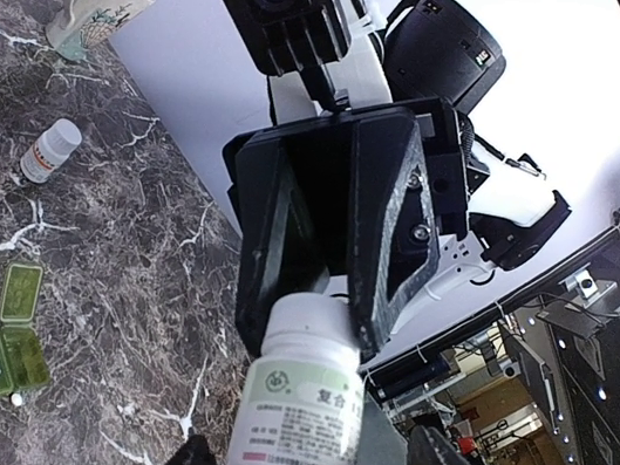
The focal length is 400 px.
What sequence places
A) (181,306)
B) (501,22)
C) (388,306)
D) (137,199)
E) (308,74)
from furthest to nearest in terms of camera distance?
(501,22), (137,199), (181,306), (308,74), (388,306)

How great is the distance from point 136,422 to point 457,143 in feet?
0.981

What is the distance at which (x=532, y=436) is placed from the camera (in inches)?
150.58

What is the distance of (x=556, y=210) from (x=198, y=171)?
0.606 metres

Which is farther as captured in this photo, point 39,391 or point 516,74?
point 516,74

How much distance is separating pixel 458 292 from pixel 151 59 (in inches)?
30.60

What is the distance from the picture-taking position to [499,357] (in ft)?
2.825

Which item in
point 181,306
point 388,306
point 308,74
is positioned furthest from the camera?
point 181,306

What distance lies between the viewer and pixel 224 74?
690 millimetres

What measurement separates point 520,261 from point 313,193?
397mm

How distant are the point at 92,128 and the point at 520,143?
0.735 m

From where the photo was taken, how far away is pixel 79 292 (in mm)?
297

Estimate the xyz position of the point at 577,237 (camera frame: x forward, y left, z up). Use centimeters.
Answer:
(76.1, -59.5, -0.8)

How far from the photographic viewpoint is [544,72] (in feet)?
2.138

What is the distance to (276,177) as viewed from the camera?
0.439 ft

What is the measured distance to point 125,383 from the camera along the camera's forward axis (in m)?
0.291

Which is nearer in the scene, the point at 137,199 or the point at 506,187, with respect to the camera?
the point at 506,187

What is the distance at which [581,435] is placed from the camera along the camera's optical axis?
4616 mm

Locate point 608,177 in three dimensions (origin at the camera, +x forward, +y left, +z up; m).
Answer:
(0.714, -0.659, 0.124)

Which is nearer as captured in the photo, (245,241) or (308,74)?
(245,241)

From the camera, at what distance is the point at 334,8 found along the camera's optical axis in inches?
4.60

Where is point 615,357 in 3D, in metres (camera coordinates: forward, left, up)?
(3.748, -3.728, -1.505)

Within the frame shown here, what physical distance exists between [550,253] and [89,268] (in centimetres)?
85.4
